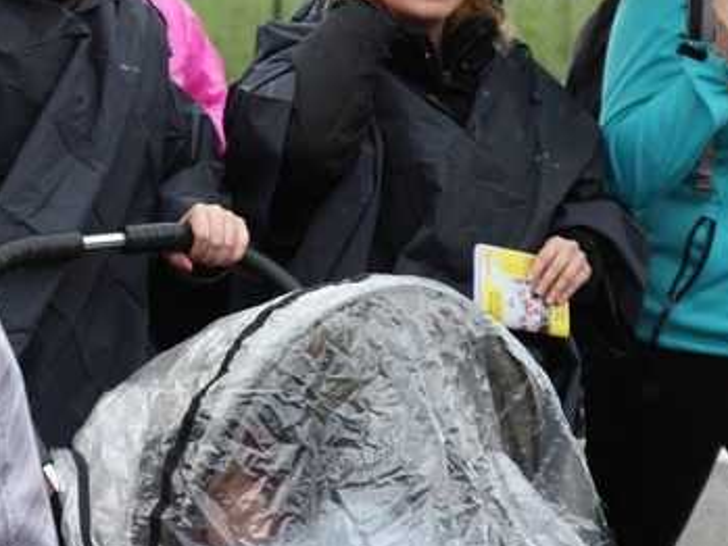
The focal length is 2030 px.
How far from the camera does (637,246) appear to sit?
3.84 metres

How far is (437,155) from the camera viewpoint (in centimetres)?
376

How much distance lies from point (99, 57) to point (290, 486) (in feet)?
3.34

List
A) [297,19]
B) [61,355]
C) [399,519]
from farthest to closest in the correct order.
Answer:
1. [297,19]
2. [61,355]
3. [399,519]

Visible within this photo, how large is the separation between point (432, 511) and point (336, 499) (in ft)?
0.46

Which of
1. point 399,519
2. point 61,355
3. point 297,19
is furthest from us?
point 297,19

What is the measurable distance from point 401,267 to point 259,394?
34.0 inches

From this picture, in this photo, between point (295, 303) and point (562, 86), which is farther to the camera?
point (562, 86)

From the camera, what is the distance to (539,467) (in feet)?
10.2

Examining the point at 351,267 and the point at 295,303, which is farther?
the point at 351,267

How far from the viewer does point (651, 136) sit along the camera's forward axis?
3891 mm

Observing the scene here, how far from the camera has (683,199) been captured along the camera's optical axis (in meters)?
4.00

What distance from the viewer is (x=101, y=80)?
355 cm

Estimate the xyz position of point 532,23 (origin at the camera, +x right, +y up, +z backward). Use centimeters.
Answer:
(113, 166, -1358)

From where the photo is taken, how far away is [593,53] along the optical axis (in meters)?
4.30

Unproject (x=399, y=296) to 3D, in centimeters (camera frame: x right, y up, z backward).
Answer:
(5, -4, -302)

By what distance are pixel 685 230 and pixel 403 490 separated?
4.07 ft

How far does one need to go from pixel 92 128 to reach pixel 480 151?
29.4 inches

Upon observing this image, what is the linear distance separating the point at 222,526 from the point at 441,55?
1.40 m

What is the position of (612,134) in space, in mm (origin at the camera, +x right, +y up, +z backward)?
(485, 272, -3996)

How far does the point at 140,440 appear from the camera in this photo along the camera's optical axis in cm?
289

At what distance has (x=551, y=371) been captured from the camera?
3770 mm

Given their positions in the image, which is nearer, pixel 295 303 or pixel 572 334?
pixel 295 303
